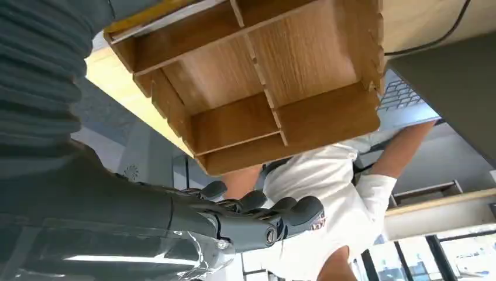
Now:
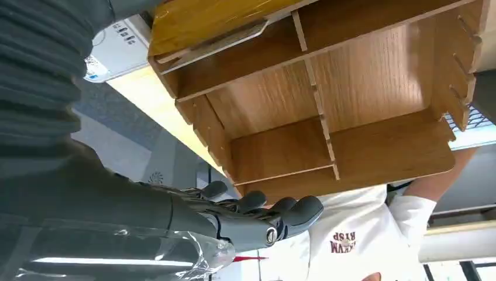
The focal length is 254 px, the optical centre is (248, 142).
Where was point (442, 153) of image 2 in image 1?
[371, 117]
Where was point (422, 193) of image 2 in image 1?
[383, 172]
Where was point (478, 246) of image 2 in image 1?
[440, 221]
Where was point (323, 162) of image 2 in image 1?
[271, 130]
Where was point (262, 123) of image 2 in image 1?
[218, 99]
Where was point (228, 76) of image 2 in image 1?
[178, 51]
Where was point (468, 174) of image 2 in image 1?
[430, 156]
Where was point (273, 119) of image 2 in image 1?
[228, 94]
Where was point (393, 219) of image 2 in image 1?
[359, 196]
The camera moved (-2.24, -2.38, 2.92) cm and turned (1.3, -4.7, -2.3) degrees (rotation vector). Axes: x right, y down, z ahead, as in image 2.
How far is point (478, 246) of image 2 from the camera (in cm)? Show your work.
In image 1: (440, 221)
Lens distortion: small
Corrected for the turn = (440, 221) rotated by (-1.3, 4.7, 2.3) degrees = (473, 242)
Shift in x = 473 - 478 = -5 px, too small to triangulate
Depth ≈ 221.6 cm
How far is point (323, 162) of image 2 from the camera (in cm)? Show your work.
In image 1: (271, 130)
Lens distortion: small
Corrected for the turn = (271, 130) rotated by (-1.3, 4.7, 2.3) degrees = (293, 137)
Shift in x = 293 - 323 = -30 px
Pixels from centre = 293 - 248 = 45 px
Depth = (focal length · move right - pixels from centre · move ahead) / shift = (254 · (-2.24) - 45 · 2.92) / (-30) = (-568.96 - 131.4) / (-30) = -700.36 / (-30) = 23.3 cm
